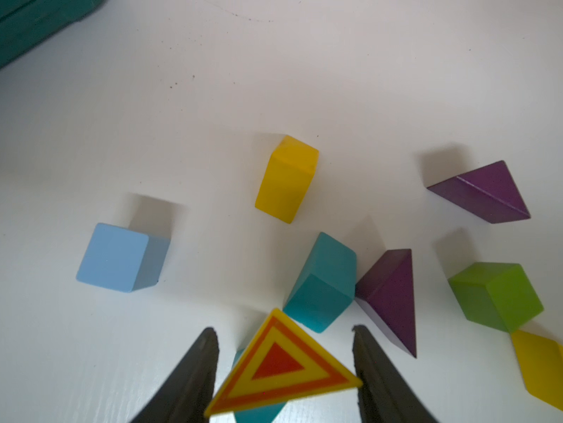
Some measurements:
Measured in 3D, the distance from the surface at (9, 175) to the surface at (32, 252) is 5.3 centimeters.
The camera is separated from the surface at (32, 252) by 15.2 centimeters.
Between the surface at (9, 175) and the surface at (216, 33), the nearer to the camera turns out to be the surface at (9, 175).
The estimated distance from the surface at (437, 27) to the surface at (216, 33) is 20.9 centimeters.
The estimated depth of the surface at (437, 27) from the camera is 22.5 centimeters.
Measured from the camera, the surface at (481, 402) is 16.5 centimeters away.
